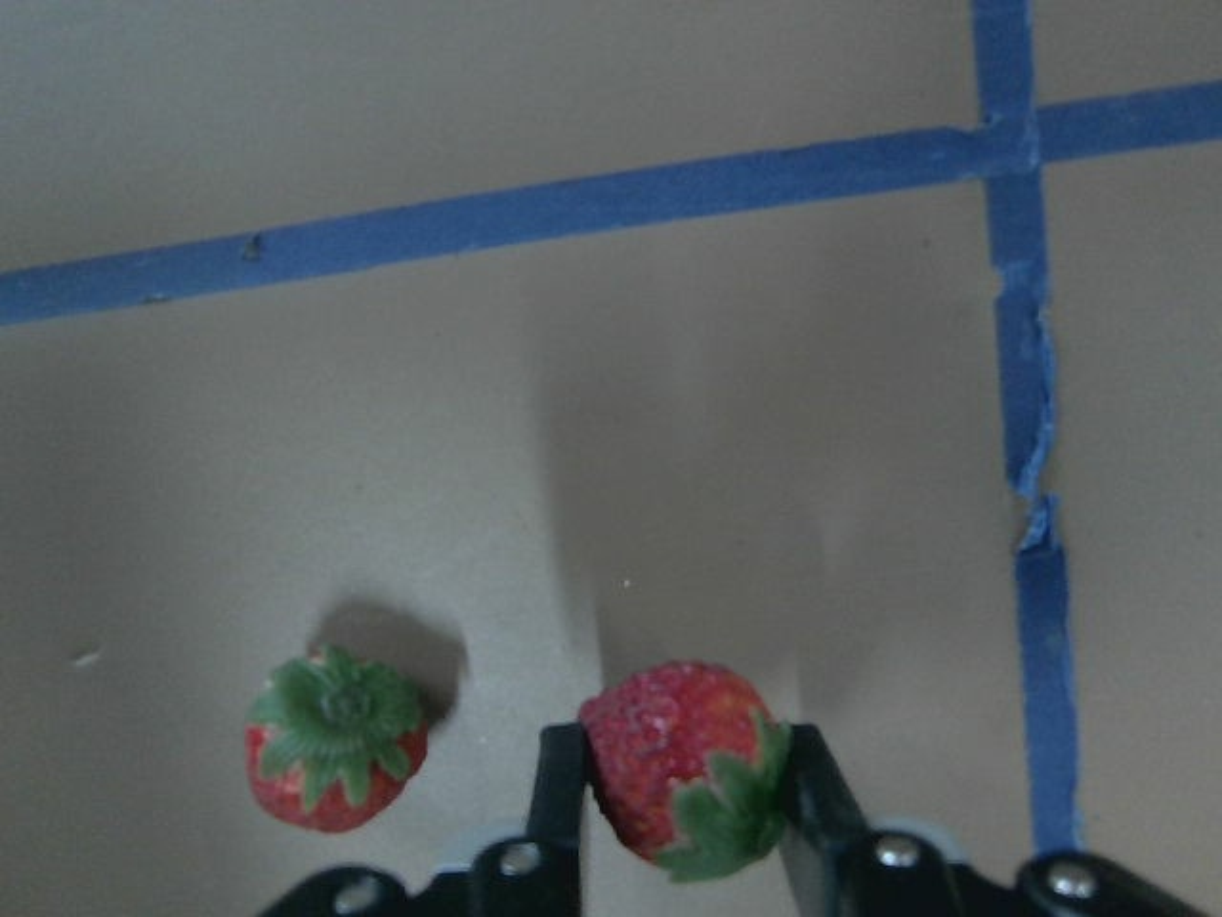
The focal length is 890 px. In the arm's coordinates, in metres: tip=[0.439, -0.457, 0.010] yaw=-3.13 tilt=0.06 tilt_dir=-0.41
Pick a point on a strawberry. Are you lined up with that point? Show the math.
Strawberry: pixel (690, 746)
Spot straight below the gripper: (681, 780)
Error right in the picture ≈ 0.001 m
Error up in the picture ≈ 0.016 m
Picture right, in the arm's axes = (cos(yaw), sin(yaw)) = (cos(-3.13), sin(-3.13)) = (-1.000, -0.012)
Picture up, in the arm's axes = (-sin(yaw), cos(yaw)) = (0.012, -1.000)
Move = error right × picture right + error up × picture up = 0.001 × (-1.000, -0.012) + 0.016 × (0.012, -1.000) = (-0.001, -0.016) m
Goal = tip + move = (0.439, -0.457) + (-0.001, -0.016) = (0.438, -0.473) m
Distance to move = √((-0.001)² + (-0.016)²) = 0.016 m
Lined up (within 0.02 m)? 0.016 < 0.02, so yes
